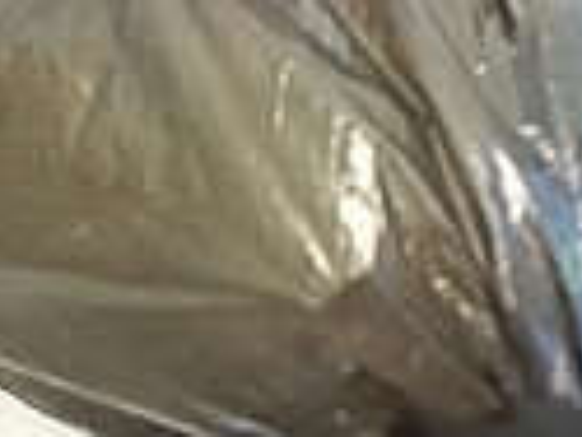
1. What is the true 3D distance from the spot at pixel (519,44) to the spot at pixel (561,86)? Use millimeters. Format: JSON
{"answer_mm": 18}
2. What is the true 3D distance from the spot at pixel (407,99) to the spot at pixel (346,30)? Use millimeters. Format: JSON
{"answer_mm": 28}
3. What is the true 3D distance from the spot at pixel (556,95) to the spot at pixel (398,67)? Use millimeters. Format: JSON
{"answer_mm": 50}
